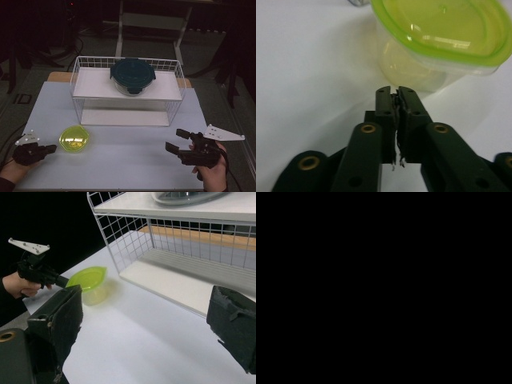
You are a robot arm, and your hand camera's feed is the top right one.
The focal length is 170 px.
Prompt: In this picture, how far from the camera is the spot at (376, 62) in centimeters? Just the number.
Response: 16.4

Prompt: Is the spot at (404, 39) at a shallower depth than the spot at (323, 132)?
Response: Yes

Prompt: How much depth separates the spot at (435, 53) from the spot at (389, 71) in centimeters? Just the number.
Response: 6.7

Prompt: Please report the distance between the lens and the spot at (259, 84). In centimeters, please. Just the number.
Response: 13.0

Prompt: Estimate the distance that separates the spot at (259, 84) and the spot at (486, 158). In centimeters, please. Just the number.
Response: 18.7

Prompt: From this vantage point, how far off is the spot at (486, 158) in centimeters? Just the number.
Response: 14.0

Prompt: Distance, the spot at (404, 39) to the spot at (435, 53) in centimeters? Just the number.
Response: 1.6

